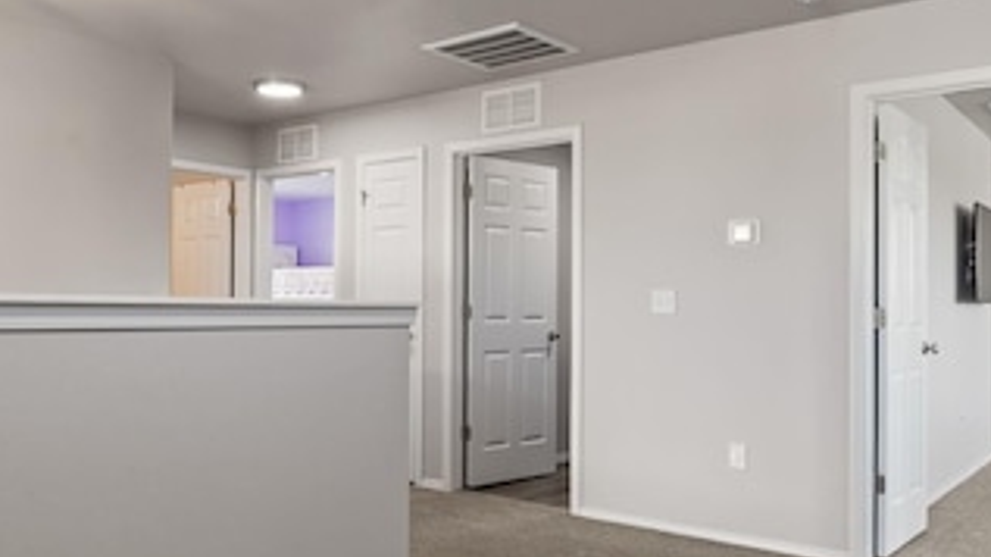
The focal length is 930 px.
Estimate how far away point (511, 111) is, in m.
5.289
